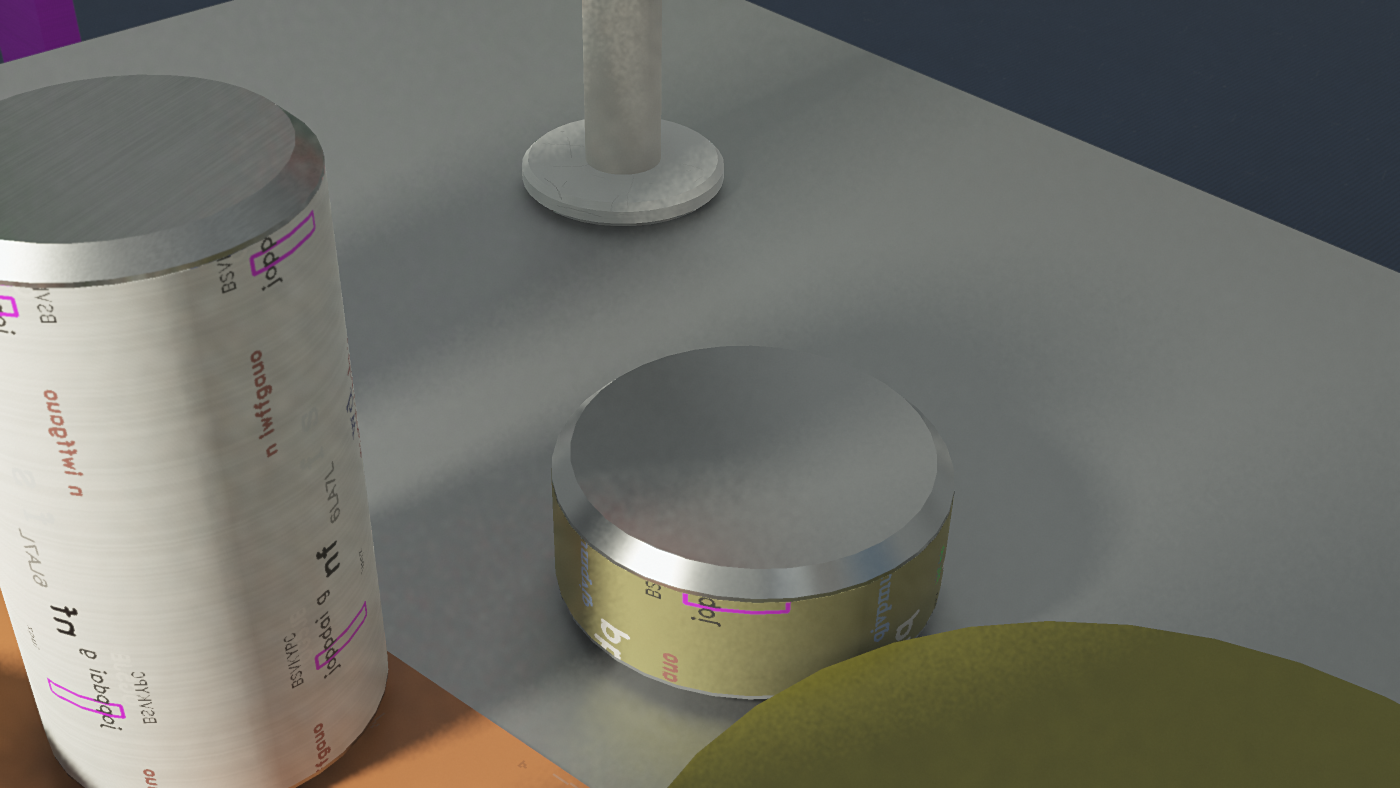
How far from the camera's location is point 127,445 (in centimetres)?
24.7

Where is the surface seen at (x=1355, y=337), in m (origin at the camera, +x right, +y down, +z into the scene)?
(0.180, -0.016, 0.443)

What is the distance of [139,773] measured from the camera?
28.9cm

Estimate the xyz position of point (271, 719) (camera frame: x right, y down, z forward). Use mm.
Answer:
(-77, 58, 289)

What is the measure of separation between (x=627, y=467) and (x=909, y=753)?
8.1 centimetres

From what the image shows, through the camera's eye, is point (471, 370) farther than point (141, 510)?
Yes

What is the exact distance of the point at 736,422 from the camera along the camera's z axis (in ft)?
1.135

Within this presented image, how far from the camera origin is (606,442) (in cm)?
33.9

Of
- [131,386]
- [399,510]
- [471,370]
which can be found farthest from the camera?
[471,370]

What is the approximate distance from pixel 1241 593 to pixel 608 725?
0.144m

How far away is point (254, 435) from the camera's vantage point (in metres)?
0.257

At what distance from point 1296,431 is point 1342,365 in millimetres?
37

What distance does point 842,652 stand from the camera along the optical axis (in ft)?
1.050

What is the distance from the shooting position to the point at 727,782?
0.292m

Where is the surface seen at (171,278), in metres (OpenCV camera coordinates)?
(-0.077, -0.017, 0.234)

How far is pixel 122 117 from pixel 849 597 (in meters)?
0.157

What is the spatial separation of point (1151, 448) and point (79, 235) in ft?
0.868

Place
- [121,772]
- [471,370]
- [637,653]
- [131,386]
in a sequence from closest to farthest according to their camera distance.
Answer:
1. [131,386]
2. [121,772]
3. [637,653]
4. [471,370]

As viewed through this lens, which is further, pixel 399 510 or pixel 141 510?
pixel 399 510

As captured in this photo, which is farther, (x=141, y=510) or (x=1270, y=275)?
(x=1270, y=275)

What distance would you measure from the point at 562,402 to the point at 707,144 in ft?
0.447

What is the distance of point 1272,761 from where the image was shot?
0.303 m

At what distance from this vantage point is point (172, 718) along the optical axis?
28.1 cm
